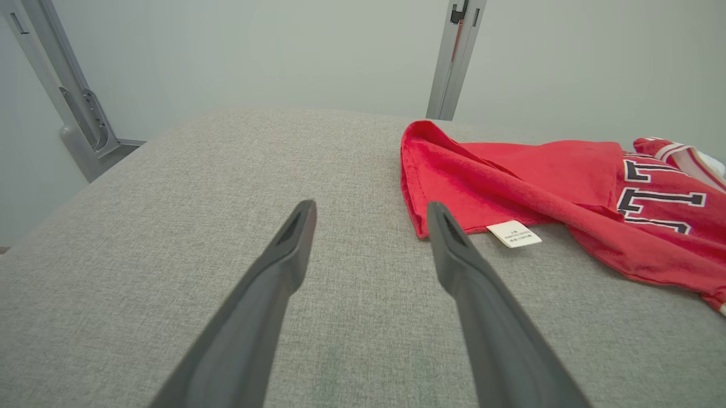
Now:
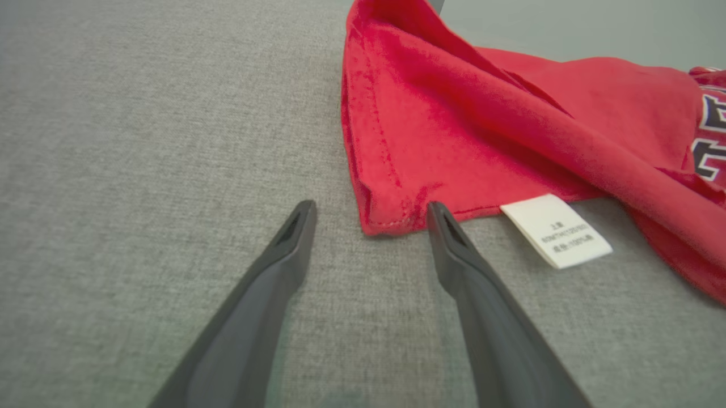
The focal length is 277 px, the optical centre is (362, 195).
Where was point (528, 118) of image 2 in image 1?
[499, 183]
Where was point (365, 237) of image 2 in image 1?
[420, 240]
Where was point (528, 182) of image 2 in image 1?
[503, 215]
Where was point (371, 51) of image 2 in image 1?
[414, 154]
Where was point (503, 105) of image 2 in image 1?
[486, 177]
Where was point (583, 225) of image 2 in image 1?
[527, 233]
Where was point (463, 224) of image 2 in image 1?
[468, 237]
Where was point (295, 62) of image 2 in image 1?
[372, 159]
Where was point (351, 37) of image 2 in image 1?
[403, 149]
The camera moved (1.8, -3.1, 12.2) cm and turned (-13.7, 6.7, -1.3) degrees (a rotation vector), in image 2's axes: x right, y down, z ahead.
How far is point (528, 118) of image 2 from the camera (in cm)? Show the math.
Same point in image 1: (499, 183)
Lens distortion: small
Without the rotation = (499, 183) rotated by (13.7, -6.7, 1.3) degrees = (466, 120)
Disparity in x = 466 - 528 = -62 px
Pixels from centre = 466 - 362 = 104 px
Depth = (focal length * move right - pixels from centre * move ahead) / disparity = (277 * 1.8 - 104 * 12.2) / (-62) = (498.6 - 1268.8) / (-62) = -770.2 / (-62) = 12.4 cm
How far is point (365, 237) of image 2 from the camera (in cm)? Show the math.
Same point in image 1: (420, 240)
Lens distortion: small
Without the rotation = (420, 240) rotated by (13.7, -6.7, 1.3) degrees = (386, 174)
Disparity in y = 174 - 237 = -63 px
Pixels from centre = 174 - 195 = -21 px
Depth = (focal length * move down - pixels from centre * move ahead) / disparity = (277 * (-3.1) - (-21) * 12.2) / (-63) = (-858.7 - (-256.2)) / (-63) = -602.5 / (-63) = 9.6 cm
